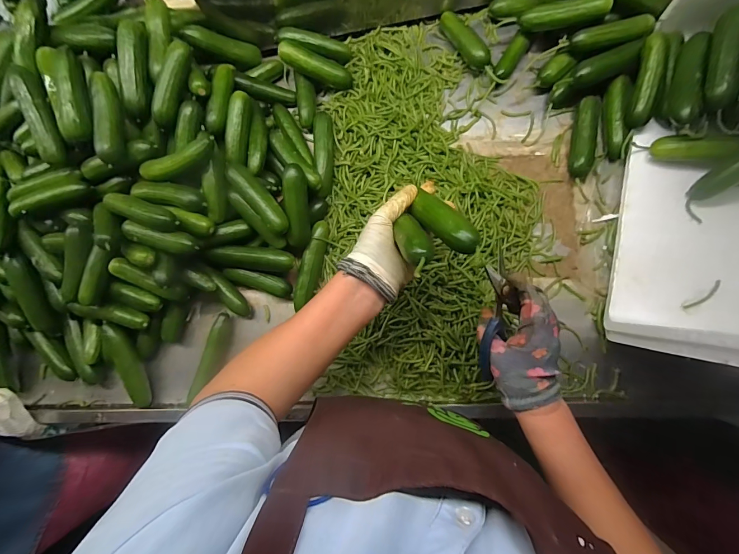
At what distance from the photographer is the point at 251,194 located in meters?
0.446

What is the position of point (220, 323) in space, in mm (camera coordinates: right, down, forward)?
(-225, 70, 517)

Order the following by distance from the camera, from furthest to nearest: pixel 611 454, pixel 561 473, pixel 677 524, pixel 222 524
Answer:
pixel 611 454 > pixel 677 524 > pixel 561 473 > pixel 222 524

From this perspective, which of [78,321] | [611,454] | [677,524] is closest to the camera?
[78,321]

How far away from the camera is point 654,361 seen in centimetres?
52.1

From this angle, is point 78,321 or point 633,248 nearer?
point 633,248

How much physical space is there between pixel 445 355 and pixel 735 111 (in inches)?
17.65

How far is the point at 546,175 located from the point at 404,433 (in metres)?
0.435

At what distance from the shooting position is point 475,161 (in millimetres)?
515

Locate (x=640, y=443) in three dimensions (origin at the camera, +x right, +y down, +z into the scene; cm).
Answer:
(78.3, 48.0, 103.1)

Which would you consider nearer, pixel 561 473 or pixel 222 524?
pixel 222 524

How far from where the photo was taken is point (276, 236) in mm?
475

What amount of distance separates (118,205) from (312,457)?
1.348ft

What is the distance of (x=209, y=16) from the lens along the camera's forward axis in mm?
494

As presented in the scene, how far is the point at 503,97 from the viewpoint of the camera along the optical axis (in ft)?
1.736

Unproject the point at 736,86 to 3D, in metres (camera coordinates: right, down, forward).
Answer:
(0.415, -0.217, 0.402)

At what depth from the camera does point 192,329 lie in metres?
0.544

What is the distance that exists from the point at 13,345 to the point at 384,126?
0.678 metres

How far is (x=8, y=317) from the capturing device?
51.2cm

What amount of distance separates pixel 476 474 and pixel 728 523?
122.7 centimetres

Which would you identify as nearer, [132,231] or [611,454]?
[132,231]

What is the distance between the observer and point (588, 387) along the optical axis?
47.4cm

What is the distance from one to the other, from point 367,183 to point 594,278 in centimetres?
34.6
